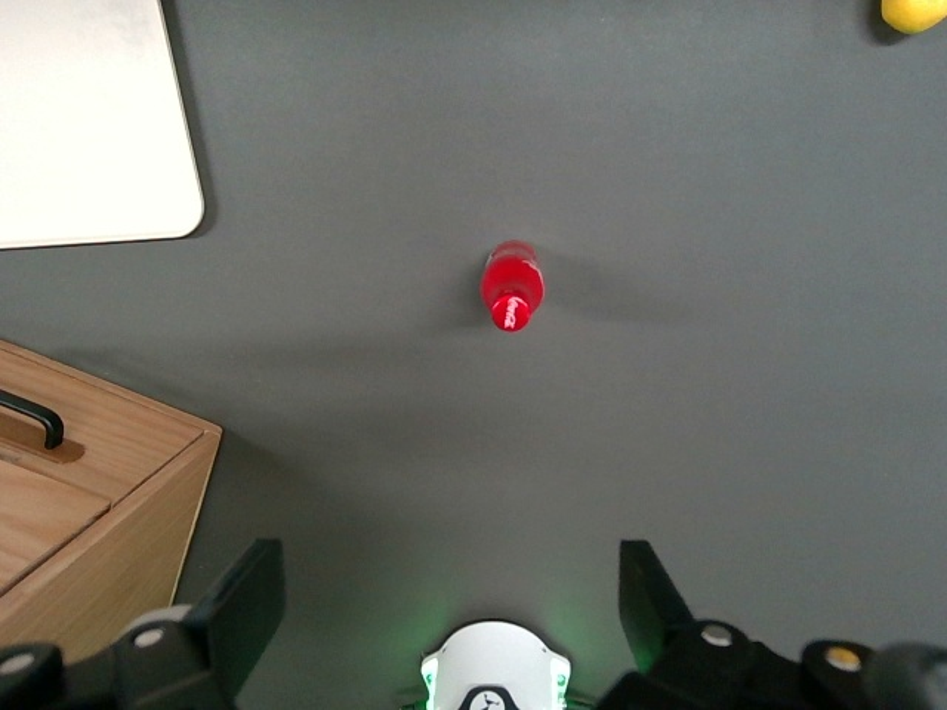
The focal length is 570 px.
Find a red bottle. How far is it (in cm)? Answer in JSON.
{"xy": [511, 289], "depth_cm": 41.0}
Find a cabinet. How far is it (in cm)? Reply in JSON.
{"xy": [104, 503], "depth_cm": 48.4}
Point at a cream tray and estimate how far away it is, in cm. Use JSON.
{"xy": [89, 133], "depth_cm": 55.2}
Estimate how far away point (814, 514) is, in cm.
64.7
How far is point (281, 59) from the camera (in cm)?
52.2
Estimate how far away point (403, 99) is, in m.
0.528
